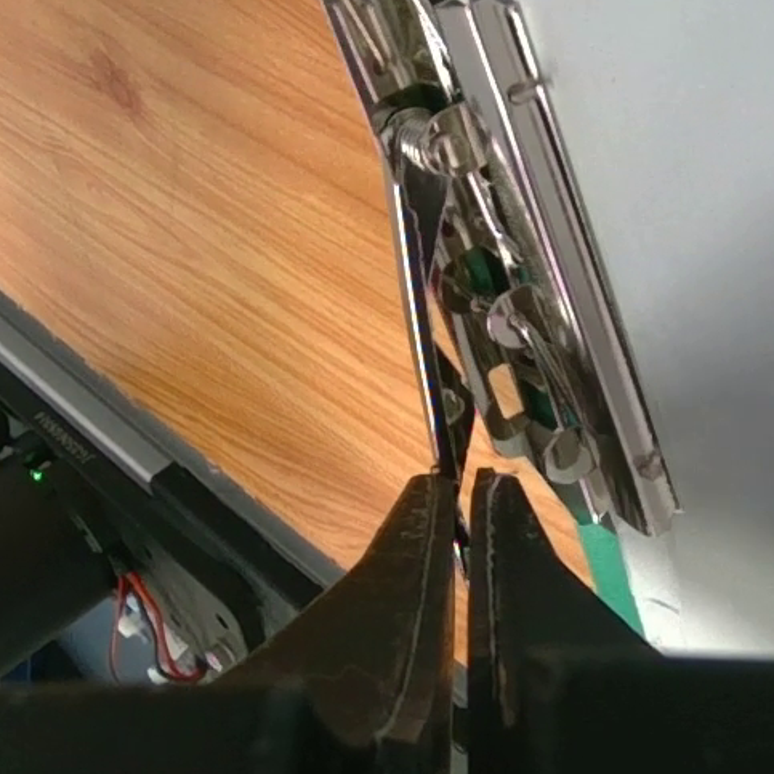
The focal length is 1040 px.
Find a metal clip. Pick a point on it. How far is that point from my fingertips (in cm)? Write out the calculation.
Where the fingertips would meet: pixel (455, 499), depth: about 14.9 cm
Metal clip: pixel (499, 260), depth: about 13.1 cm
Ahead = object depth - fingertip depth = 13.1 - 14.9 = -1.8 cm
Right of the fingertips: about 0.6 cm
Down from the fingertips: about -3.2 cm
Straight-line distance = sqrt(ahead^2 + right^2 + down^2) = sqrt((-1.8)^2 + 0.6^2 + (-3.2)^2) = 3.7 cm
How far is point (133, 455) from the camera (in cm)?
33.2
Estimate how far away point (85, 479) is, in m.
0.35
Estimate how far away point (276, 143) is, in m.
0.17
